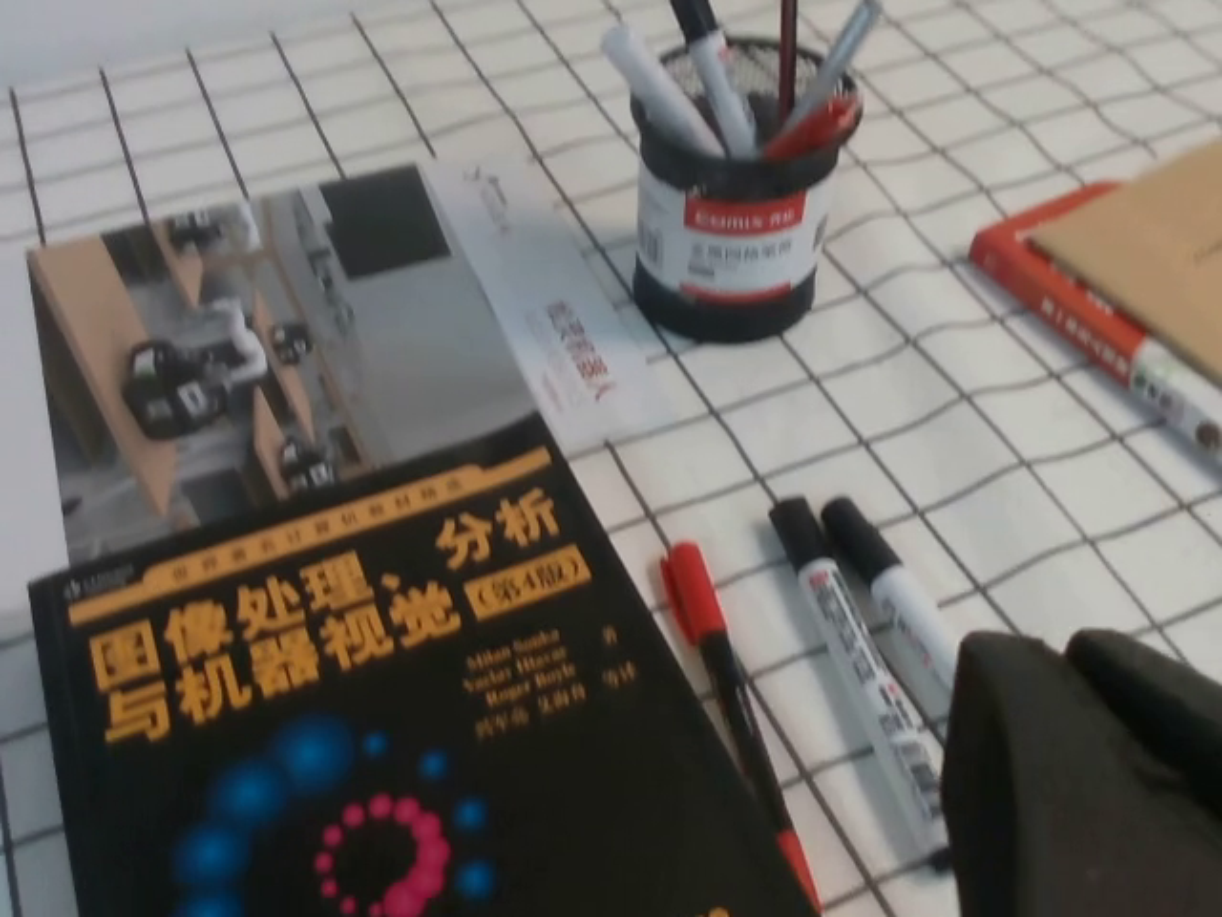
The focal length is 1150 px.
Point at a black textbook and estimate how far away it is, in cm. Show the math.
Position in the image: (392, 692)
Endpoints: (57, 760), (676, 665)
Apparent size = sqrt((676 - 57)^2 + (760 - 665)^2) = 626 px
Actual size: about 18.9 cm
Distance from the camera = focal length * actual size / apparent size = 1150 * 18.9 / 626 = 34.7 cm
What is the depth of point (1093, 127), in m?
0.60
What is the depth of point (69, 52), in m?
0.63
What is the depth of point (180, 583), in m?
0.39
